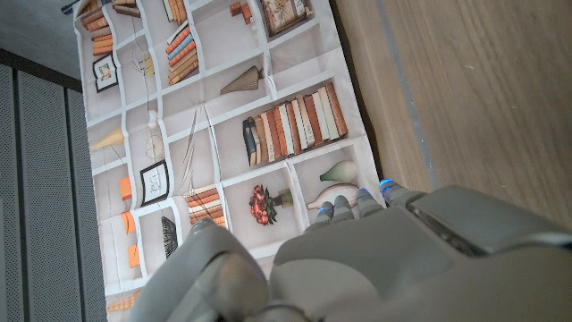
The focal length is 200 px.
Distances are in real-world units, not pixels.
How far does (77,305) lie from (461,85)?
5.148 feet

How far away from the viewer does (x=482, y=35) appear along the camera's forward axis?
0.420ft

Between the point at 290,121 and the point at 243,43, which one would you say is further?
the point at 243,43

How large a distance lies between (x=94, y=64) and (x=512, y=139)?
102.8cm

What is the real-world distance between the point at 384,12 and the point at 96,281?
5.190 feet

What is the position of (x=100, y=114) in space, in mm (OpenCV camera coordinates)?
(-623, -175, 662)

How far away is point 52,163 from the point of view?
1040 mm

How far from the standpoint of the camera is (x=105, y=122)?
652mm

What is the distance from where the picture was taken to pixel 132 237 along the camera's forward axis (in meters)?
0.588

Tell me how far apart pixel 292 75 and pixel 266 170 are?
0.230 m

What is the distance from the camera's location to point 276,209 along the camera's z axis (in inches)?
19.53

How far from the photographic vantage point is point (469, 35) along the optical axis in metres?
0.138

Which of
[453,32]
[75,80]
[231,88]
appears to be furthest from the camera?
[75,80]

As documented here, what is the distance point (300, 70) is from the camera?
497 mm

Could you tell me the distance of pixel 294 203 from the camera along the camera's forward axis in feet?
1.597

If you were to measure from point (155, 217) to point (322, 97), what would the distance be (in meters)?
0.560

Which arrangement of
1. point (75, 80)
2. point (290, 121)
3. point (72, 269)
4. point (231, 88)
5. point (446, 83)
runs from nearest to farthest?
point (446, 83) → point (290, 121) → point (231, 88) → point (72, 269) → point (75, 80)

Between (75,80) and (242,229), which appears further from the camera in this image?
(75,80)

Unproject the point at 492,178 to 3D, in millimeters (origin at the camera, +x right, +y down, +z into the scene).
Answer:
(152, 5, 147)

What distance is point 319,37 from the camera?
0.499m

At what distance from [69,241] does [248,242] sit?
1143 millimetres

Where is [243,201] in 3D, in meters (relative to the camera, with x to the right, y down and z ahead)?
(-0.113, 0.073, 0.515)
